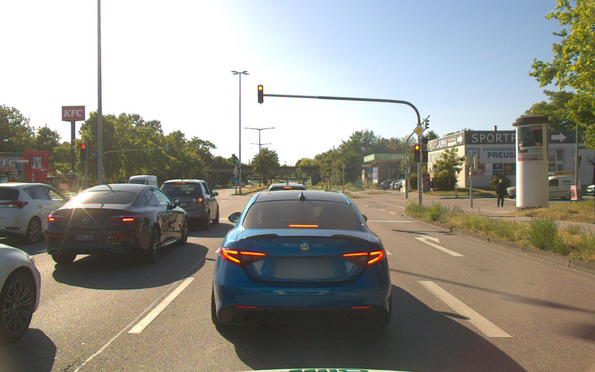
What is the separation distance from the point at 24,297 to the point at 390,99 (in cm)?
2174

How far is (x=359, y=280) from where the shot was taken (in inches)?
181

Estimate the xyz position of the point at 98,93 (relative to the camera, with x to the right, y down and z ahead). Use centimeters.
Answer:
(-1034, -433, 2540)

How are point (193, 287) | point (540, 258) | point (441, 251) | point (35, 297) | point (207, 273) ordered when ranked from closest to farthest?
point (35, 297)
point (193, 287)
point (207, 273)
point (540, 258)
point (441, 251)

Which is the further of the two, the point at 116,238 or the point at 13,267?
the point at 116,238

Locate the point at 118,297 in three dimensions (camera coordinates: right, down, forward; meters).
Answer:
(-2.44, 1.45, 6.66)

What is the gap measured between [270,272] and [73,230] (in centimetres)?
519

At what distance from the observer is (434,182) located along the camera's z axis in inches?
2196

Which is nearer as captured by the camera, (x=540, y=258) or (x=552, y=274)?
(x=552, y=274)

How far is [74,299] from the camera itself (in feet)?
21.3

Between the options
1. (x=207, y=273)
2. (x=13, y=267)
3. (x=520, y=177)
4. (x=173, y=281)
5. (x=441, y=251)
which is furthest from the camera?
(x=520, y=177)

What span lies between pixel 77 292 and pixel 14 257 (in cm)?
252

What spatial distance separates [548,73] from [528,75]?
4.22 feet

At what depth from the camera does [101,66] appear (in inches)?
1004

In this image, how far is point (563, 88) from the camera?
14623 millimetres

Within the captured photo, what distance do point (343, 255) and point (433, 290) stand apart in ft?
10.4

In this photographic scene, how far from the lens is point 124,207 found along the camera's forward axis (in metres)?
8.67

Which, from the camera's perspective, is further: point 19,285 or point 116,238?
point 116,238

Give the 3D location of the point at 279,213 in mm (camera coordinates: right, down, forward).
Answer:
(-217, 275, 4726)

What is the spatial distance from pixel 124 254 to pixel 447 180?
163ft

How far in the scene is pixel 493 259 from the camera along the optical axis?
1056cm

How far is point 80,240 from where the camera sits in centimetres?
846

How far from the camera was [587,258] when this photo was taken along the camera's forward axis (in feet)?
31.9
